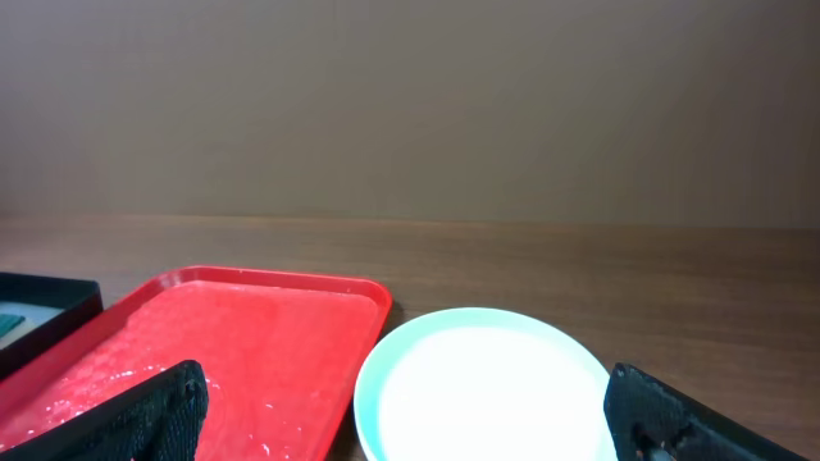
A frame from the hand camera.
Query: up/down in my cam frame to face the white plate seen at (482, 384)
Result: down
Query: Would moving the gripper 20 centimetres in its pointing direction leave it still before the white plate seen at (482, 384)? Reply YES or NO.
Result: NO
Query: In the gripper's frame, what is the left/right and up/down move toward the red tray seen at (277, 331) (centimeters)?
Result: left: 12.8 centimetres; down: 18.9 centimetres
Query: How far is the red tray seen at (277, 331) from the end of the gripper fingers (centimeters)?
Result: approx. 34.3 centimetres
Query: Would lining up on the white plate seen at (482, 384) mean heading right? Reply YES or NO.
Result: YES
